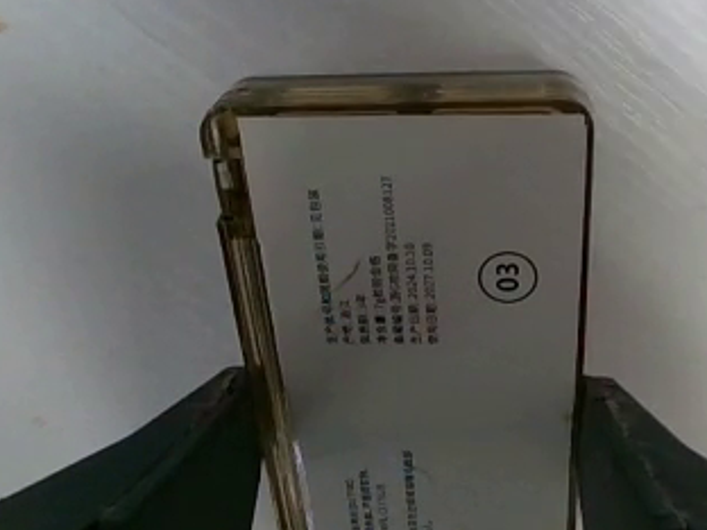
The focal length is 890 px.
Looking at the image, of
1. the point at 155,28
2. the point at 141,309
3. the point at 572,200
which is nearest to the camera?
the point at 572,200

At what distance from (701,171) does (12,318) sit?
12.4 centimetres

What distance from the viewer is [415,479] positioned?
0.145m

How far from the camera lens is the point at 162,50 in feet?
0.462

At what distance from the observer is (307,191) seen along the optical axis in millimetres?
124

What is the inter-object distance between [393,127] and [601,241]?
0.160 feet

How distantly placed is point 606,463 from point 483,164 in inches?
1.69

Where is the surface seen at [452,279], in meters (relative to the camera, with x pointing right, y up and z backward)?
(0.014, -0.002, -0.127)

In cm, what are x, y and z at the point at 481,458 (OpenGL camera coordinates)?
(2.1, -3.1, -14.2)

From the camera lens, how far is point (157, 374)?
0.565ft

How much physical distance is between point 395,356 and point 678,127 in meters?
0.057

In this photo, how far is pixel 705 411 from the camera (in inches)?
6.32

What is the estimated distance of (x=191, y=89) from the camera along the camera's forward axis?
143 millimetres

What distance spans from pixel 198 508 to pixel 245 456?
0.023 m

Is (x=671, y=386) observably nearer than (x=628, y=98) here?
No

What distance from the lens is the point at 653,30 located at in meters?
0.129

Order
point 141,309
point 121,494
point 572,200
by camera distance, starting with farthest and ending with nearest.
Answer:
point 141,309
point 572,200
point 121,494

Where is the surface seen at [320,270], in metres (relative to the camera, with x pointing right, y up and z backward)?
(-0.004, -0.001, -0.130)

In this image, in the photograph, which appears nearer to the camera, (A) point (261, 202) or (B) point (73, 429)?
(A) point (261, 202)

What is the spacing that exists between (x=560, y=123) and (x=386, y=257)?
0.031 m

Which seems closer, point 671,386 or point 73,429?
point 671,386

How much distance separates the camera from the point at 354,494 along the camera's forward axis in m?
0.149

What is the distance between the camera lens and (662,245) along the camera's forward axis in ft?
0.477
